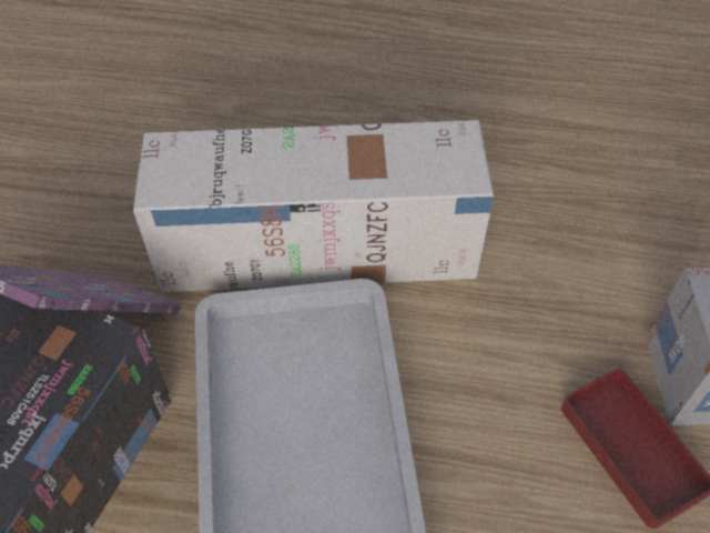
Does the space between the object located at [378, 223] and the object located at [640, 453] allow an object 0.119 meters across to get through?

Nope.

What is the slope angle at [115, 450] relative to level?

90°.

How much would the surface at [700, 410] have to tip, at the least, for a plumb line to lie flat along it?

0°.

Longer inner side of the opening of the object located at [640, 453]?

0.069 meters.

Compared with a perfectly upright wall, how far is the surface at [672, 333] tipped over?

0°.

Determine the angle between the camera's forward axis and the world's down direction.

35°.

